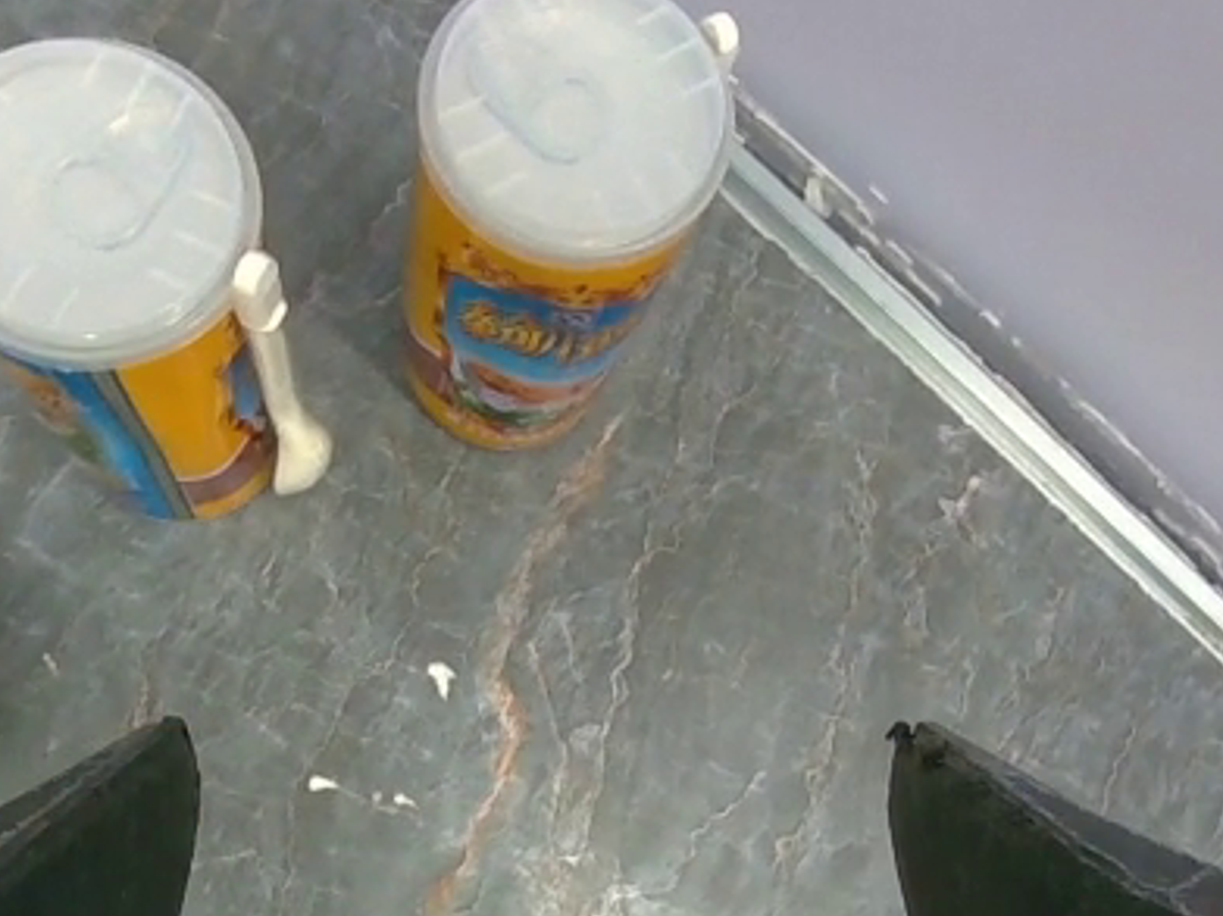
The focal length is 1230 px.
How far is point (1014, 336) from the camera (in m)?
0.473
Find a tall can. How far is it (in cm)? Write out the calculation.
Position in the image: (577, 101)
Edge pixels: (415, 197), (695, 219)
Span in the image = sqrt((695 - 415)**2 + (219 - 197)**2) = 281 px
Real span ~ 6.0 cm
Depth = focal length * real span / span in the image = 1230 * 6.0 / 281 = 26.3 cm
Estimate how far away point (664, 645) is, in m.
0.383
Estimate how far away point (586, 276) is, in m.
0.258
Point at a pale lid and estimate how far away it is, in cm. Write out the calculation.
Position in the image: (76, 186)
Edge pixels: (81, 39), (81, 367)
Span in the image = 367 - 39 = 328 px
Real span ~ 6.5 cm
Depth = focal length * real span / span in the image = 1230 * 6.5 / 328 = 24.4 cm
